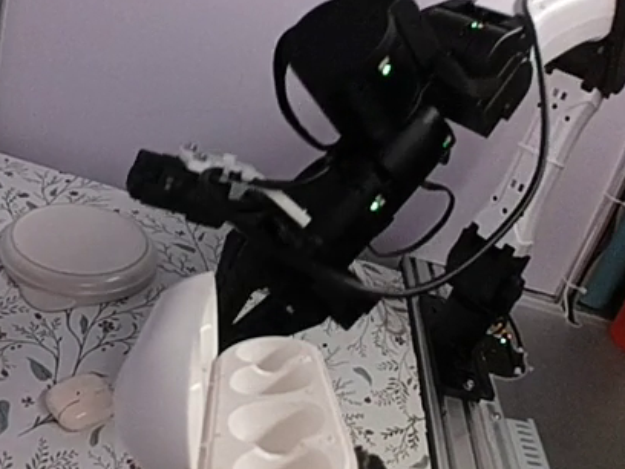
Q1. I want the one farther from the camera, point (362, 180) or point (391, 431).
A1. point (391, 431)

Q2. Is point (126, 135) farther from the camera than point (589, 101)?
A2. yes

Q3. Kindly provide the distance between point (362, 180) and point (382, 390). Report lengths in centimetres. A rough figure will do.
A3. about 29 cm

